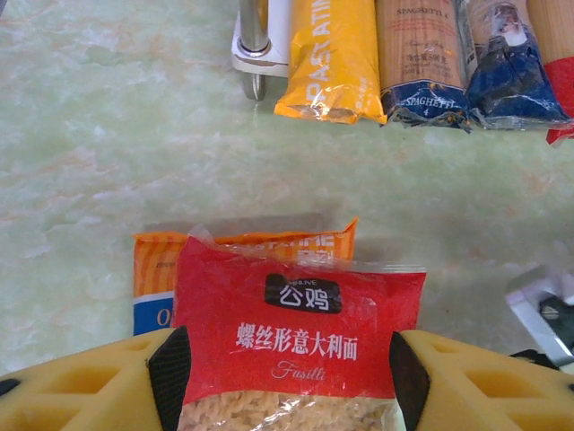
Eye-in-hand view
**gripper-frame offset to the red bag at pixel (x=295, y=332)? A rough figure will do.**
Move 0 cm right, 9 cm down and 8 cm forward.

